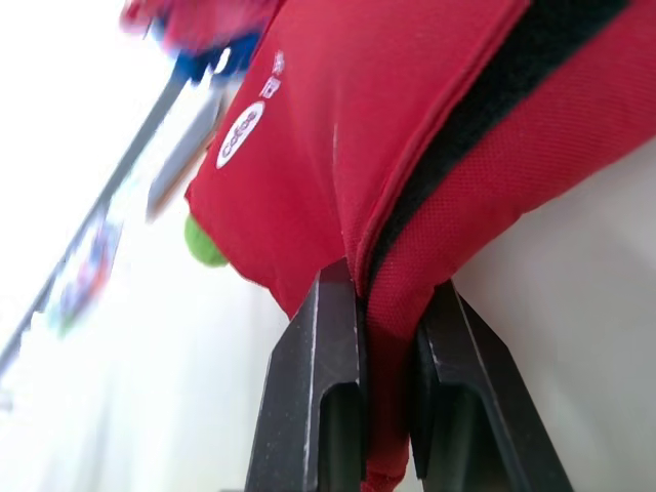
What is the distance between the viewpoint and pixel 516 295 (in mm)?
110

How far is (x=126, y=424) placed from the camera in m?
0.271

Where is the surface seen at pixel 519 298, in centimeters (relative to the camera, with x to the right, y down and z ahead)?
(5.2, 1.4, 11.0)

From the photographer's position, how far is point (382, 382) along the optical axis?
6.6 centimetres

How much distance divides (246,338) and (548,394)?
144 millimetres

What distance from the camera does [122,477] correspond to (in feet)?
0.811

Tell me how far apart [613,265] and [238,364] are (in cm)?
16.4

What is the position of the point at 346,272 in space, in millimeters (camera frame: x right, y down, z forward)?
(3, 5, 74)

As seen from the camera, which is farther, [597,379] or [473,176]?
[597,379]

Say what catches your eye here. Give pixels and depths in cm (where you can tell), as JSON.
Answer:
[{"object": "white round logo", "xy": [241, 134], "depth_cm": 17.3}, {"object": "black zip band", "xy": [491, 103]}]

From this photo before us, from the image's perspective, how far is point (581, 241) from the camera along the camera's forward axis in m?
0.104

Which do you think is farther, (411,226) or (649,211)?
(649,211)

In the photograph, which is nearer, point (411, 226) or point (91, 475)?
point (411, 226)

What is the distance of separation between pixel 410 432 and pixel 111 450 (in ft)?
0.951

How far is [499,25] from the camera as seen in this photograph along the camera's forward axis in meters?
0.058

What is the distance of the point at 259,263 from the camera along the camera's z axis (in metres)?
0.140

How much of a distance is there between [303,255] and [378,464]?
0.209ft

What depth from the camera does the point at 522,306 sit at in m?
0.108
